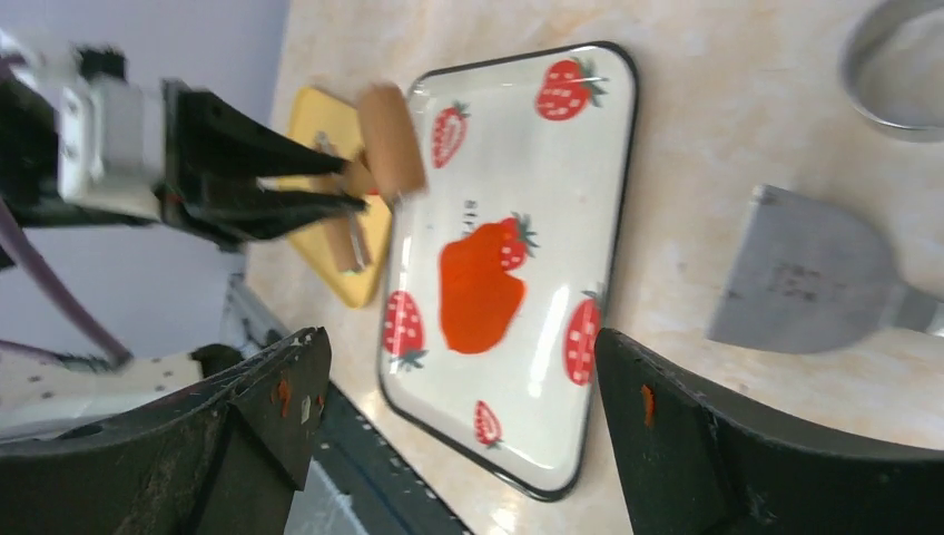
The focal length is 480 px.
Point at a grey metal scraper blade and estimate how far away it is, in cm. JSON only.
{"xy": [814, 283], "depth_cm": 25.6}
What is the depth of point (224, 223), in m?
0.292
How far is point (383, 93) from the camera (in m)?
0.271
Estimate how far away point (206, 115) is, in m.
0.260
